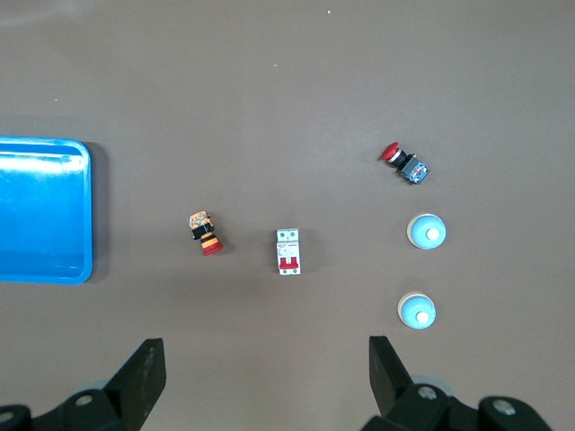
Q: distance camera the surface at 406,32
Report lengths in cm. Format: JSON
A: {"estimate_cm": 59.1}
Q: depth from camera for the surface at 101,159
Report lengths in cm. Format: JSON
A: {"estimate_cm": 63.6}
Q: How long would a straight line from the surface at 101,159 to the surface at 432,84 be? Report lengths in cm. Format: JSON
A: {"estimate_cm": 60.9}
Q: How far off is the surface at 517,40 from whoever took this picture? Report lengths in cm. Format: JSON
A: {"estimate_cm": 58.4}
